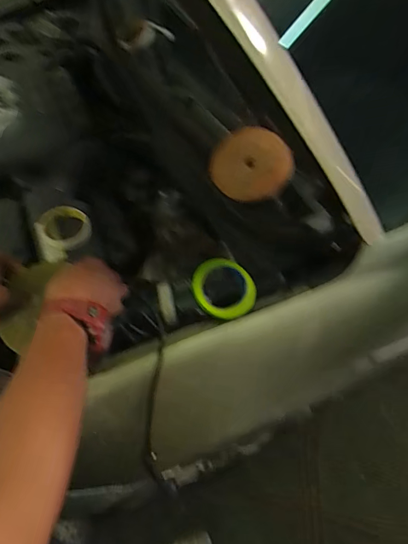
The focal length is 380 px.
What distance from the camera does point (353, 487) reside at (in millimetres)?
1231

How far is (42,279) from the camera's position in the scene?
0.58 metres

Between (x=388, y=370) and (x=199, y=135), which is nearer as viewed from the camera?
(x=199, y=135)

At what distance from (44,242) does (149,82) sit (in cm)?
47.4

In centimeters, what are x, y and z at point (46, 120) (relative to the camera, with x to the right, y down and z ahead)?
(-41.8, -40.2, 101.7)

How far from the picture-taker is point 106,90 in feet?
3.62

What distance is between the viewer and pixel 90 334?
420mm

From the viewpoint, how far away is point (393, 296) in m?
0.70

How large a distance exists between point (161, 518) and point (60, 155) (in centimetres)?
109.4

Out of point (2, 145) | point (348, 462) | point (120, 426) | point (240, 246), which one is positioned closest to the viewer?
point (120, 426)

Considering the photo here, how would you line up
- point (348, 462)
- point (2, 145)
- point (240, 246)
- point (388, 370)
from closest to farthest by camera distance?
point (240, 246) < point (2, 145) < point (388, 370) < point (348, 462)

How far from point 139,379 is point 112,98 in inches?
32.91

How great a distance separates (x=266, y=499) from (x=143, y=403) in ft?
2.68

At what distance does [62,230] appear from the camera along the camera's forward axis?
0.75 meters

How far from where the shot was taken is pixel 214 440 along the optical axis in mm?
690

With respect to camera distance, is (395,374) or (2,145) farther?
(395,374)

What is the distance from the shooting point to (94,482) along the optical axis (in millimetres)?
681

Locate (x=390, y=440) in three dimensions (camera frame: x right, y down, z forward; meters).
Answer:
(0.629, 0.568, 1.292)

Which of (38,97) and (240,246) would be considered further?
(38,97)

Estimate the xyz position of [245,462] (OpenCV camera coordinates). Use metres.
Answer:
(0.133, 0.615, 1.238)

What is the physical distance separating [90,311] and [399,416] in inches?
50.03

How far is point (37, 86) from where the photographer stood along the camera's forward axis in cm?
105.7

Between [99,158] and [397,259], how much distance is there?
2.322 ft
